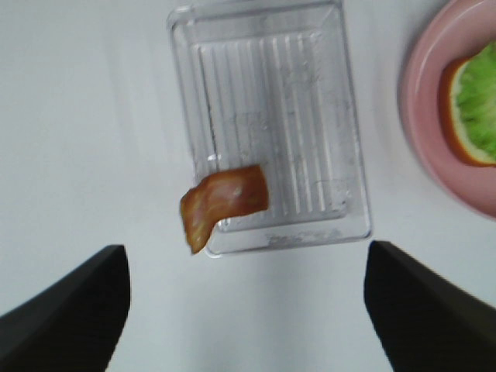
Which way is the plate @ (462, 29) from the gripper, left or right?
Right, I think.
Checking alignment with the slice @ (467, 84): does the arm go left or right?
For the slice @ (467, 84), it's right.
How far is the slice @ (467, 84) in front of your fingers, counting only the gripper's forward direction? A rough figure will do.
22 centimetres from the fingertips.
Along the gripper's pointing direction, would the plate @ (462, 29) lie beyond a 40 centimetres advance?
no
